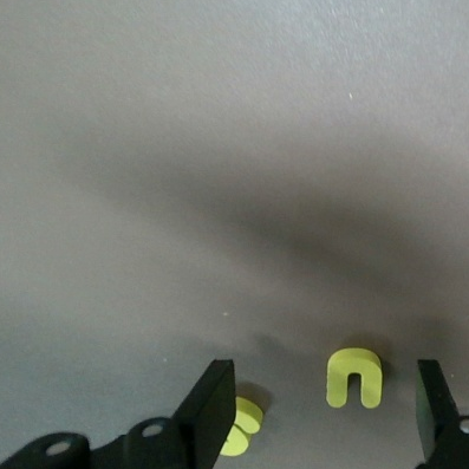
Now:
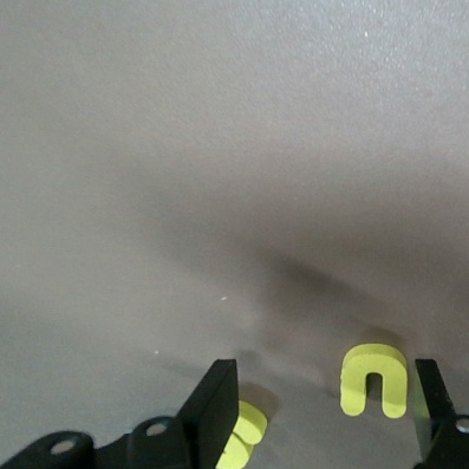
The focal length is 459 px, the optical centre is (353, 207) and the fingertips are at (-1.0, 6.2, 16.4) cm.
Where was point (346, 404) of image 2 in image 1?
[331, 398]
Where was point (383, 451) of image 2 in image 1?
[362, 436]
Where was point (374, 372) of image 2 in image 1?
[355, 372]
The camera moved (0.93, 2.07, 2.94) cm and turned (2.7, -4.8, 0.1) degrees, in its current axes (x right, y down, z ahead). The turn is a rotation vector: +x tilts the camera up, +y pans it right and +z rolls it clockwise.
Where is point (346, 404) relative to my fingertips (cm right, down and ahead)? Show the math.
Match in image 1: (331, 398)
Lens distortion: small
Corrected for the turn = (331, 398) rotated by (-2.7, 4.8, -0.1) degrees = (370, 424)
Disparity in x = 370 - 346 = 24 px
Pixels from centre = 370 - 353 = 17 px
Depth = (focal length * move right - pixels from centre * move ahead) / disparity = (459 * 0.93 - 17 * 2.94) / 24 = (426.87 - 49.98) / 24 = 376.89 / 24 = 15.7 cm
Right of the camera = (x - centre x) * depth / focal length = (346 - 353) * 15.7 / 459 = -0.2 cm
Down from the camera = (y - centre y) * depth / focal length = (404 - 207) * 15.7 / 459 = 6.7 cm
From the fingertips = (right, down, depth) - fingertips = (-0.2, 6.7, 15.7) - (-1.0, 6.2, 16.4) = (0.8, 0.5, -0.7) cm
Between the fingers? yes
